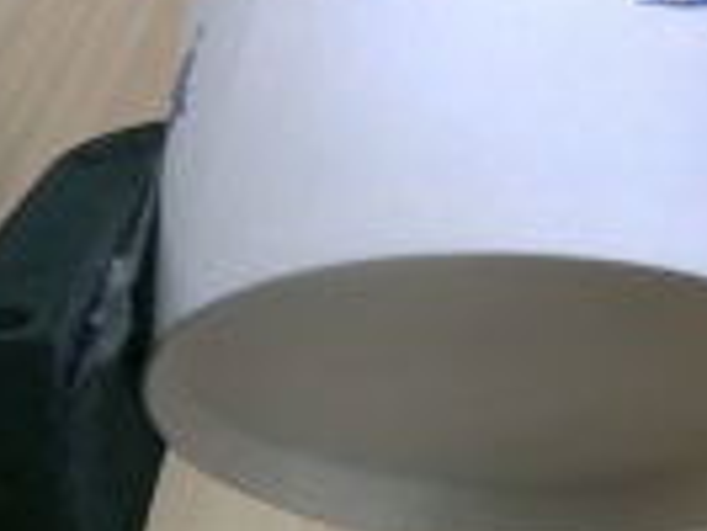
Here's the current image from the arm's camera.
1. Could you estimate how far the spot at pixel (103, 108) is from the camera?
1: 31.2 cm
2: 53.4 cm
1
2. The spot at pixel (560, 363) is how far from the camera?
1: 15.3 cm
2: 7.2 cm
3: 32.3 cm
2
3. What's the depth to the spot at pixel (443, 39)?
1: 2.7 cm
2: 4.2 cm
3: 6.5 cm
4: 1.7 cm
3
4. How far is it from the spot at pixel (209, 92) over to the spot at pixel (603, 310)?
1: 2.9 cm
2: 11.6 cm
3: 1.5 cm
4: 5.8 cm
1
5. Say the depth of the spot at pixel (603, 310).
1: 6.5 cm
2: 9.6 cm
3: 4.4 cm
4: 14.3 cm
1
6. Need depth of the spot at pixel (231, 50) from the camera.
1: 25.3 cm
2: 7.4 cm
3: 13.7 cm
2
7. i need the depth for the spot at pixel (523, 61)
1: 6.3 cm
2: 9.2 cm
1
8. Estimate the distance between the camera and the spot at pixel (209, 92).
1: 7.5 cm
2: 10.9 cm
1
